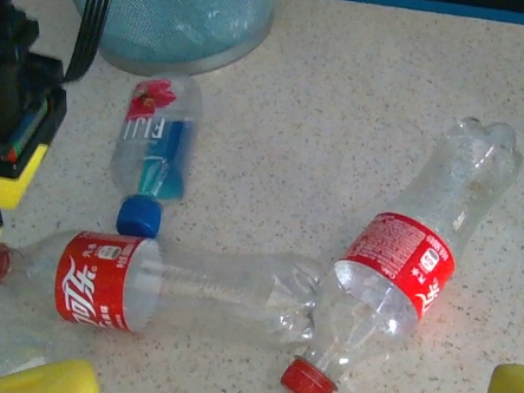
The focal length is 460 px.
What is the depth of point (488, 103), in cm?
44.0
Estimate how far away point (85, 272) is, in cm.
28.1
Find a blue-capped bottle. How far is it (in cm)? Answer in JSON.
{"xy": [156, 141], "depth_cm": 35.9}
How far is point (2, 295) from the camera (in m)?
0.342
